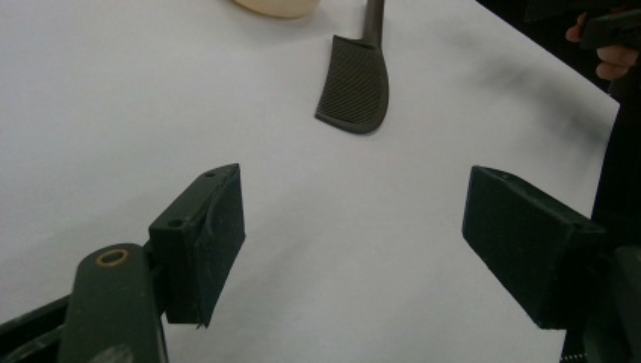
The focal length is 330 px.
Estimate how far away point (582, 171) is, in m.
0.32
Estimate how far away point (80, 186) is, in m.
0.14
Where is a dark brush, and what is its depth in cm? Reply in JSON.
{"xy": [354, 89], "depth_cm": 25.1}
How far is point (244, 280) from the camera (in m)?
0.15
